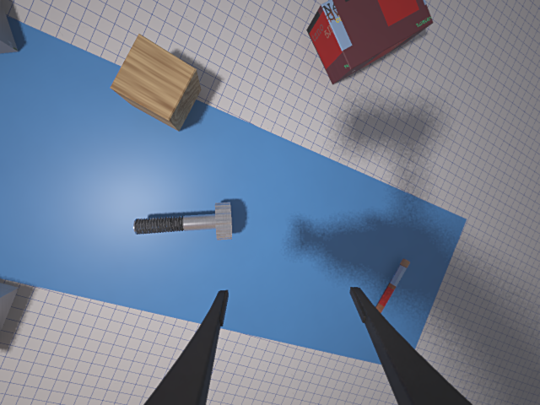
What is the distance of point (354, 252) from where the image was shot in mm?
300

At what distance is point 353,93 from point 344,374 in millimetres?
362

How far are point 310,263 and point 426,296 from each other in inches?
7.21

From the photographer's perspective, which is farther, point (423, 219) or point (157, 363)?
point (423, 219)

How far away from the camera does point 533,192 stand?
35.1 centimetres

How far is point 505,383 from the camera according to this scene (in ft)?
1.248

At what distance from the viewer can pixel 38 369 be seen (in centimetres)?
24.0

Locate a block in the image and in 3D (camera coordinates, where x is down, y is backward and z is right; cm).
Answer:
(157, 83), at (-9.7, -19.2, -9.2)

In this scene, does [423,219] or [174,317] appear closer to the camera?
[174,317]

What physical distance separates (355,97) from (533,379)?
0.551 metres

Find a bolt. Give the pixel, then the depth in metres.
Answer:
[190, 223], 0.230 metres

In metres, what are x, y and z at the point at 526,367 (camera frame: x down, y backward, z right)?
(0.271, -0.386, 0.420)

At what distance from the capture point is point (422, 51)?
0.291 m

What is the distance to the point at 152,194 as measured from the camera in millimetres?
245

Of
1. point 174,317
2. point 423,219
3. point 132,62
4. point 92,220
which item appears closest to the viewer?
point 132,62

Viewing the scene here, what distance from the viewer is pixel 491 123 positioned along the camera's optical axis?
1.060ft

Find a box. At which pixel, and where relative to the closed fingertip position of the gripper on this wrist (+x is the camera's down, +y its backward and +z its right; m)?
(364,31), offset (-0.215, -0.108, 0.082)

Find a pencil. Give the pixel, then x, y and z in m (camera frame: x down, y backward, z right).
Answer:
[392, 284], at (0.107, -0.307, 0.160)

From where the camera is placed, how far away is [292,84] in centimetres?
26.3

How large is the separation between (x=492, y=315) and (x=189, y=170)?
486 mm

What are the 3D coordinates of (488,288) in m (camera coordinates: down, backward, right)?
(0.129, -0.352, 0.326)
